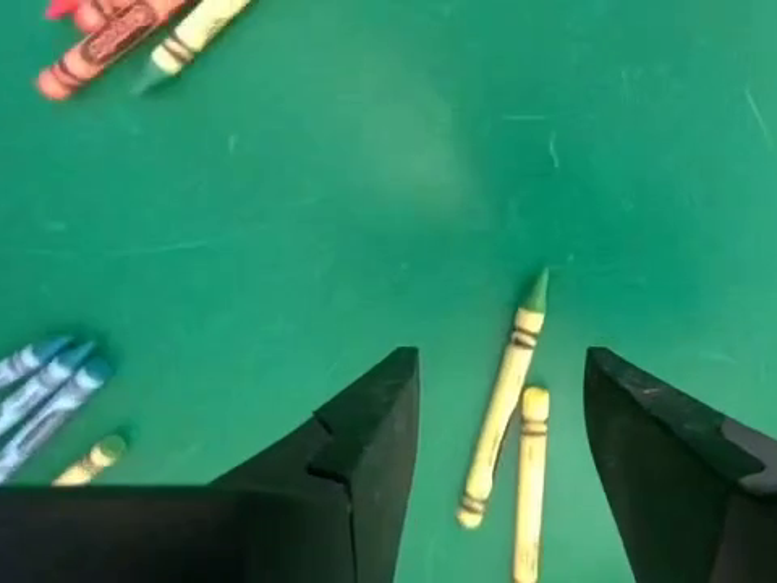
1. In the tool frame, what's the up-or-down component of the offset to the yellow crayon at <526, 476> from the tool axis, in cm? Roughly is fine.
down by 6
2. how far forward must the claw go to be level with the green-tipped crayon at <505, 404>
Report lengths in cm. Roughly is fine. Number only.
5
3. lateral delta fingertips to the yellow crayon at <526, 476>
Report lengths in cm. Roughly is fine.
right by 1
4. fingertips to the yellow crayon at <526, 476>, forward component along the gripper's axis only, in cm? Roughly is fine. Number only.
4
